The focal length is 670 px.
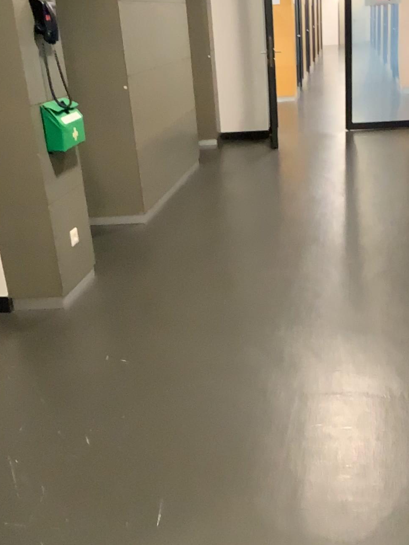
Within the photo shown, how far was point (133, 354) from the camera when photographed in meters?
3.12

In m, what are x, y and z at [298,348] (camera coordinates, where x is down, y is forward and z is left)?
(0.34, 3.02, -0.42)

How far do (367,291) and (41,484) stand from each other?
1.98 m

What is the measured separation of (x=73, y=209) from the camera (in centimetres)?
388

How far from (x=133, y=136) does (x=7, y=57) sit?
170 centimetres

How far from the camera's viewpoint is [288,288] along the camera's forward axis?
3688 mm

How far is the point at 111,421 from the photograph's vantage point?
2.62 m

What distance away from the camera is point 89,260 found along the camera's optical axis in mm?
4116

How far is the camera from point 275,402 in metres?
2.64

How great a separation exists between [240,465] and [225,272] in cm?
182

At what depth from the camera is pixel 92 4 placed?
4.66 metres

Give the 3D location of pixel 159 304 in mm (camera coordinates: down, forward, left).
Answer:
(171, 3640, 244)

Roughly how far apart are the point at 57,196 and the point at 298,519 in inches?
90.9

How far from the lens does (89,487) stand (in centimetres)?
227

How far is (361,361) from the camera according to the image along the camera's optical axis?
9.41 feet

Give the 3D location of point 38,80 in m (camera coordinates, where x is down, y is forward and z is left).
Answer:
(-0.97, 3.43, 0.83)
